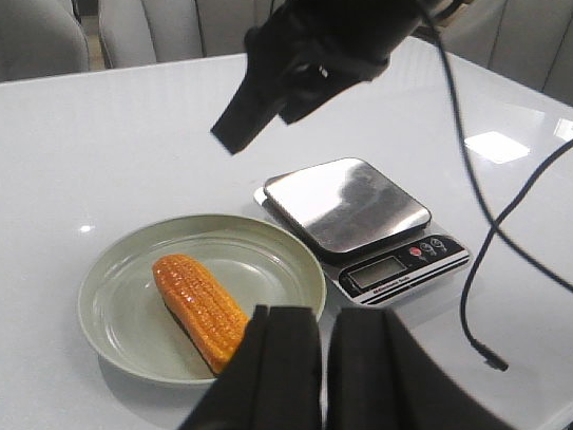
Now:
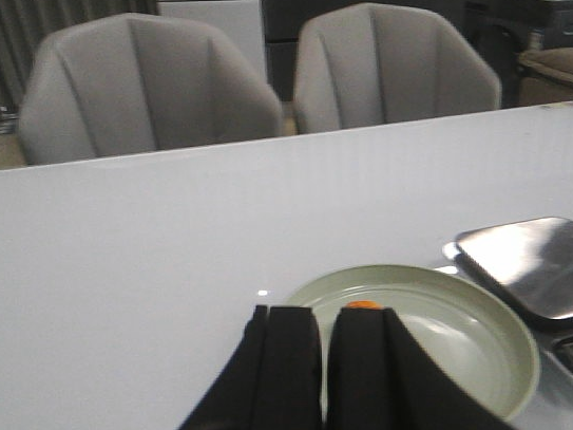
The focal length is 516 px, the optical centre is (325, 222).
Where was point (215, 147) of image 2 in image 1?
[5, 85]
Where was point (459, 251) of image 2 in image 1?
[267, 196]
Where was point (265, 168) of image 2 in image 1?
[68, 110]
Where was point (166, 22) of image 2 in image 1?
out of view
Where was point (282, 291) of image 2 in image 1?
[94, 247]
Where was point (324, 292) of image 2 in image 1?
[137, 246]
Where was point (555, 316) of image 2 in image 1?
[342, 250]
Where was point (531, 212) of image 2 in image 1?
[334, 151]
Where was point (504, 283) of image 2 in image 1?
[304, 224]
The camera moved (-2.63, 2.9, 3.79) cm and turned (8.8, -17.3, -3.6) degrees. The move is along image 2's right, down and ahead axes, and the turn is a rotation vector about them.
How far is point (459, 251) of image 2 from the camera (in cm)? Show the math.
In image 1: (267, 196)
Lens distortion: small
Corrected for the turn = (267, 196) rotated by (-8.8, 17.3, 3.6) degrees = (424, 278)
Disparity in x = 424 - 459 = -35 px
Pixels from centre = 424 - 325 = 99 px
Depth = (focal length * move right - pixels from centre * move ahead) / disparity = (516 * (-2.63) - 99 * 3.79) / (-35) = (-1357.08 - 375.21) / (-35) = -1732.29 / (-35) = 49.5 cm
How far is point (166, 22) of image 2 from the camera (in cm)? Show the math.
In image 1: out of view, so can't triangulate
Estimated depth ~ 106.5 cm
